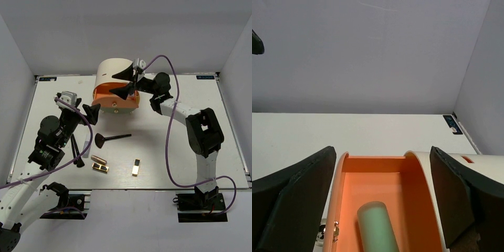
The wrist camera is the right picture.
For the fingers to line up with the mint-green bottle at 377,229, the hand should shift 7mm to the left.
